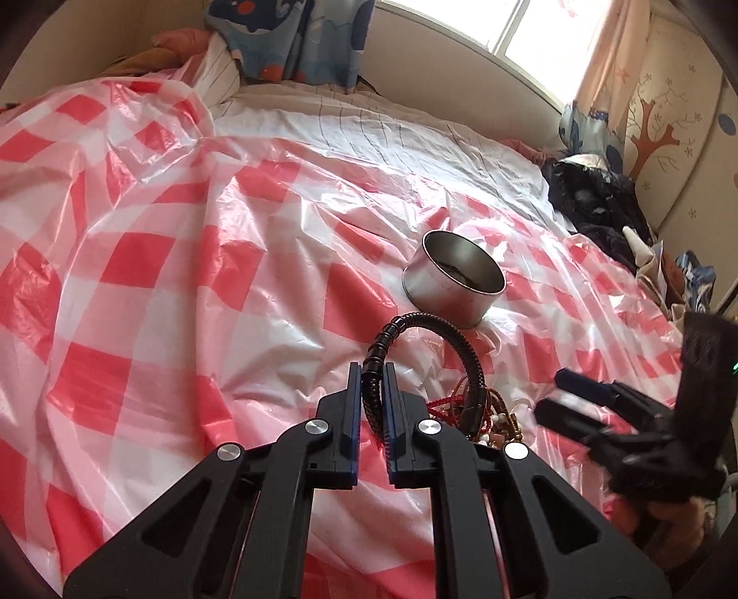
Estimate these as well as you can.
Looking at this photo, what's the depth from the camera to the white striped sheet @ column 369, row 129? around 24.4 inches
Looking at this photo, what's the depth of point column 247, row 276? around 7.5 inches
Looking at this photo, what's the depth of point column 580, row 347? around 11.7 inches
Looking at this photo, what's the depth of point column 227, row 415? around 5.2 inches
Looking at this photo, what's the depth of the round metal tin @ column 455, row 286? around 9.3 inches
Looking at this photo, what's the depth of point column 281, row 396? around 6.2 inches
